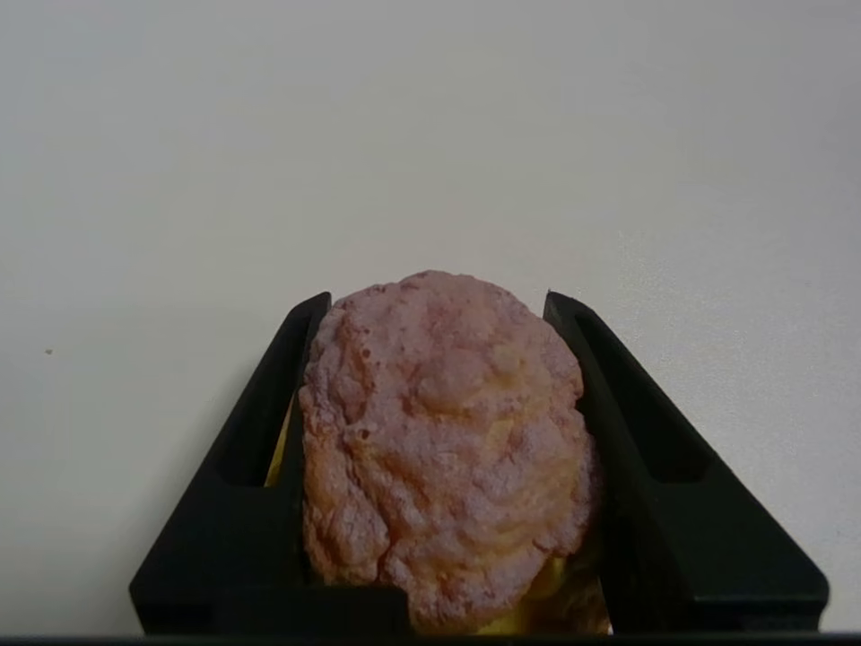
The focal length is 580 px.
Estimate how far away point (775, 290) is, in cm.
15.4
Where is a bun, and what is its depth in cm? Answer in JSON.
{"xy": [441, 440], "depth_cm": 8.7}
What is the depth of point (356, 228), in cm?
16.0
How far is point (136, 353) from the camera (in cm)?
14.3
